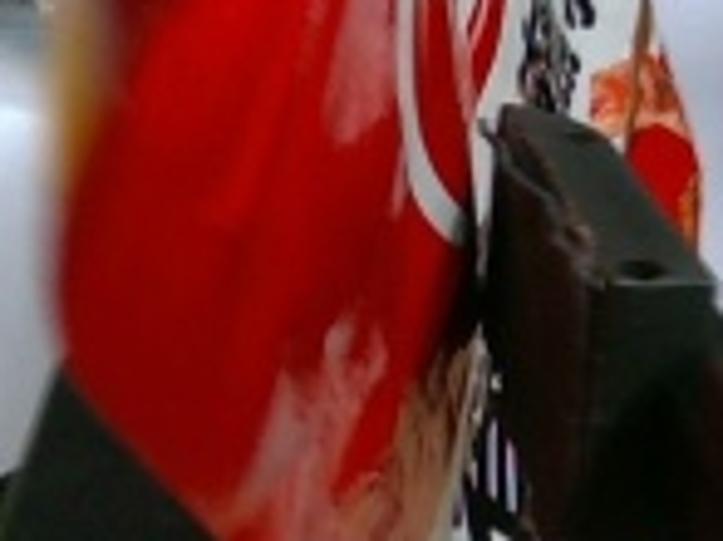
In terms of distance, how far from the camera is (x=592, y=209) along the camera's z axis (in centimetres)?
8.5

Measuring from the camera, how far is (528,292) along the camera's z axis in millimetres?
89

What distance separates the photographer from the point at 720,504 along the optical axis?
0.073 m

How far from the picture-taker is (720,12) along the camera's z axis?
1.226 feet

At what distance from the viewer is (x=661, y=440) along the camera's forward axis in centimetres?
7.9

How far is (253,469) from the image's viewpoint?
6.5 cm

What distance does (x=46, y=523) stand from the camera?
6.4cm

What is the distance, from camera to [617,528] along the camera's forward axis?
0.082 metres

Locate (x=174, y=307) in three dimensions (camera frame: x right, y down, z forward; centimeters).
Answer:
(-1.0, 0.2, 5.6)

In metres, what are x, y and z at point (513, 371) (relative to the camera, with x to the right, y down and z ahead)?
(0.013, 0.008, 0.093)

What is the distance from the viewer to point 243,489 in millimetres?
65
